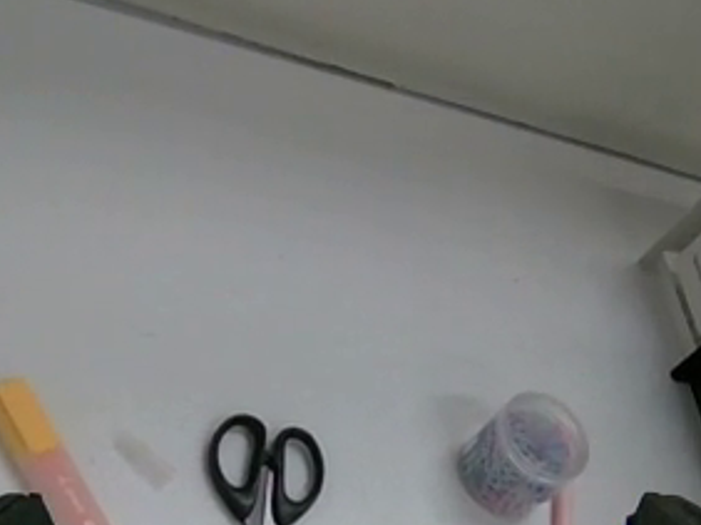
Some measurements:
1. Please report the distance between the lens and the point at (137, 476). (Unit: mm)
About 486mm from the camera.
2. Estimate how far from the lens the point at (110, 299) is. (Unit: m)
0.549m.
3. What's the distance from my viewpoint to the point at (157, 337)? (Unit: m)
0.546m.
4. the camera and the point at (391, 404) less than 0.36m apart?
nope
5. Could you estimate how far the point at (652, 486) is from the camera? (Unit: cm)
Depth: 63.7cm.
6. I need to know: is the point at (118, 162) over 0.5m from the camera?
yep
